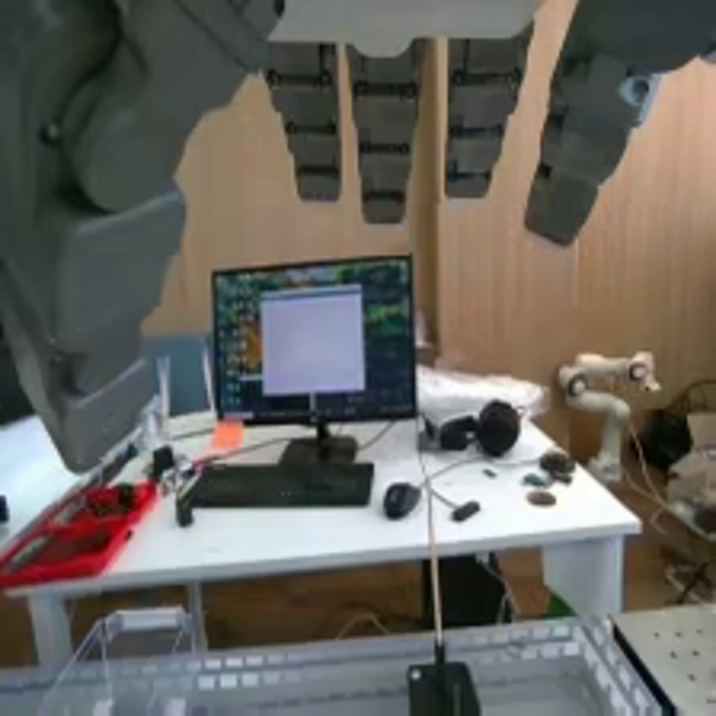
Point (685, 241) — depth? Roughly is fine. 2.8 m or so.
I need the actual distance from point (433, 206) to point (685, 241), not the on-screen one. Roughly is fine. Around 1.6 m, point to point.
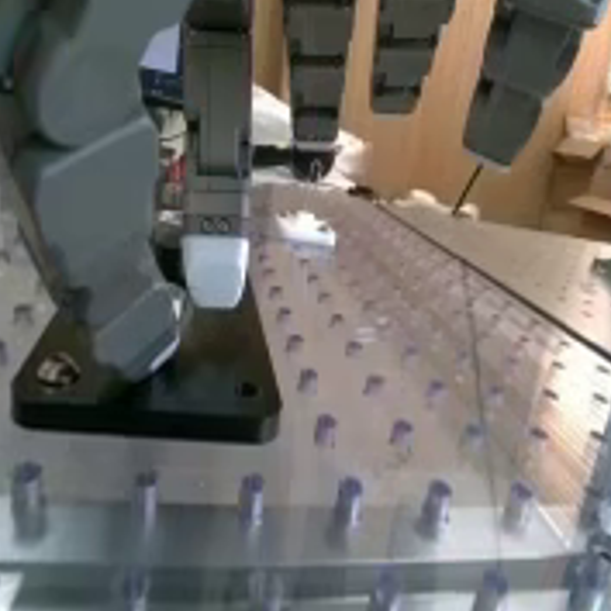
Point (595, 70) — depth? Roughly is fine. 3.1 m or so.
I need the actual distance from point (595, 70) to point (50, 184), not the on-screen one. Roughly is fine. Around 3.8 m, point to point.
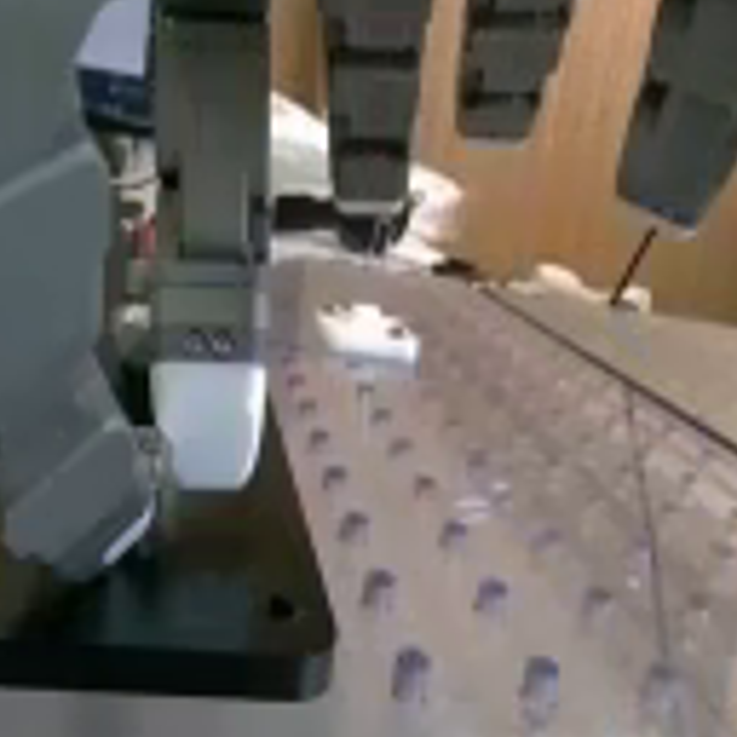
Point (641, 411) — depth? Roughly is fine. 0.3 m or so.
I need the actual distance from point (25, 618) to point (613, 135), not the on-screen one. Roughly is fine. Around 3.2 m, point to point.
